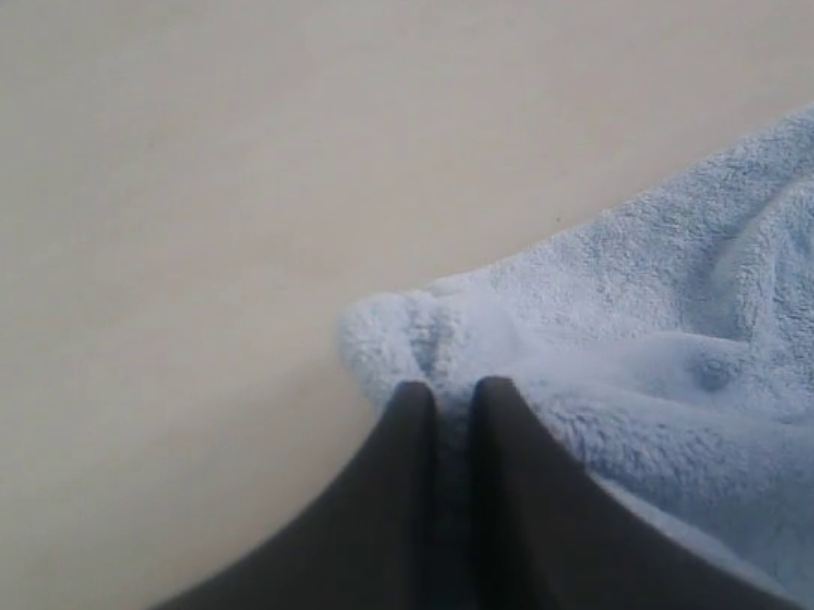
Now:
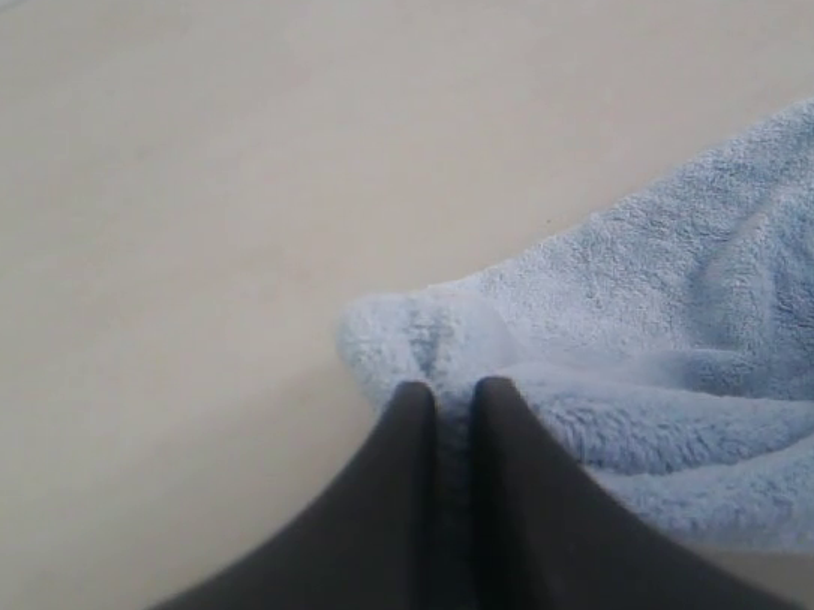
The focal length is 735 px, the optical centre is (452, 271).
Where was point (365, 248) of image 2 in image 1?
[373, 238]
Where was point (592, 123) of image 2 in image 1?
[604, 118]
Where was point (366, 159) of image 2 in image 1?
[376, 149]
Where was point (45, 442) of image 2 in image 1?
[51, 424]
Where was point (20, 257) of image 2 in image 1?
[28, 239]
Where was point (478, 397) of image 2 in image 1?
on the gripper
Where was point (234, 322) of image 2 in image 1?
[241, 310]
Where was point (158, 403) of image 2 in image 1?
[164, 388]
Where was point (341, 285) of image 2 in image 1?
[348, 275]
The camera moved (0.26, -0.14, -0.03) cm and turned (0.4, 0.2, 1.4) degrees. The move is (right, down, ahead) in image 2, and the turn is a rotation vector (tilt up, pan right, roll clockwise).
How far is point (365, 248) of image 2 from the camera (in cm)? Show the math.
Same point in image 1: (373, 238)
Lens distortion: small
Corrected for the turn = (373, 238) rotated by (-0.4, -0.2, -1.4) degrees = (370, 245)
Shift in x = 370 - 365 = 5 px, too small to triangulate
Estimated depth: about 40.1 cm
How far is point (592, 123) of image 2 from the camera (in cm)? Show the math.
Same point in image 1: (604, 118)
Lens distortion: small
Corrected for the turn = (604, 118) rotated by (-0.4, -0.2, -1.4) degrees = (597, 120)
Shift in x = 597 - 592 = 5 px, too small to triangulate
Estimated depth: about 40.4 cm
